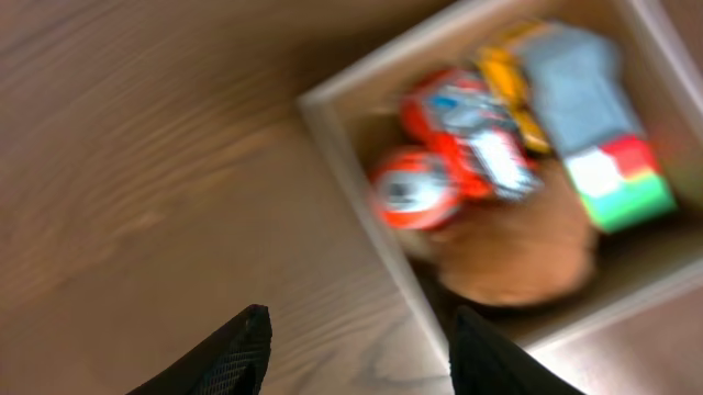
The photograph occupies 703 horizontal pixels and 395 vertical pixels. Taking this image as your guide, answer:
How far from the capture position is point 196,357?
66 millimetres

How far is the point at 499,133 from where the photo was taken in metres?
0.23

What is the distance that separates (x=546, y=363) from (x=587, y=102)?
0.21 meters

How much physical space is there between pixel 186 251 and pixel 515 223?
27.5 centimetres

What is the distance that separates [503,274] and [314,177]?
0.550 feet

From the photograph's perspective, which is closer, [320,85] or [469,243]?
[469,243]

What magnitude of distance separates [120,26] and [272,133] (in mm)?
180

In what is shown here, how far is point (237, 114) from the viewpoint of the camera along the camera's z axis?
31.8 cm

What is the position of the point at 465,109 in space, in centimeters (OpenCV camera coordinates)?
(7.3, -5.9, 23.5)

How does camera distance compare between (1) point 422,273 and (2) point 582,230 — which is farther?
(1) point 422,273

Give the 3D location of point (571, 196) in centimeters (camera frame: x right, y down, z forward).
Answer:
(14.3, -0.1, 23.2)

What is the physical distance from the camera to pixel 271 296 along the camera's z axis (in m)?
0.31

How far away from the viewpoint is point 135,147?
32.8cm

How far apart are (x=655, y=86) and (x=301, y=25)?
273 mm

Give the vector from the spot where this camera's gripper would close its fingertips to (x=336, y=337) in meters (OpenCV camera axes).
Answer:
(-0.014, 0.087, 0.213)

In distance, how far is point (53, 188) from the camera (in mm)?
338

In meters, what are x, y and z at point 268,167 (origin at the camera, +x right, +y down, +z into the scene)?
(-0.075, -0.027, 0.315)

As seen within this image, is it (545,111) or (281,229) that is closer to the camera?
(545,111)

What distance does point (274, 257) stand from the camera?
0.31 metres

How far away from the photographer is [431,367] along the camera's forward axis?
0.30 m

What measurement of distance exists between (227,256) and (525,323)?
9.95 inches

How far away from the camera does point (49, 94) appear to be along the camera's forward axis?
0.34 meters

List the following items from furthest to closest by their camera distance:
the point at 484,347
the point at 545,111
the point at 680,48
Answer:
the point at 680,48 > the point at 545,111 > the point at 484,347

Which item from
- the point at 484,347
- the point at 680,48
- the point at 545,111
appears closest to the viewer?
the point at 484,347

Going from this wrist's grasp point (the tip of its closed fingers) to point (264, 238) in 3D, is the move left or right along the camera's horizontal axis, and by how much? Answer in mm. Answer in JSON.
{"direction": "left", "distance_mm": 78}

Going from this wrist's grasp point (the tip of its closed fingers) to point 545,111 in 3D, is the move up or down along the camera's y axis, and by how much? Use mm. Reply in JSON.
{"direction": "up", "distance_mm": 90}

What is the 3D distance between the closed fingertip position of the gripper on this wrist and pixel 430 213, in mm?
153
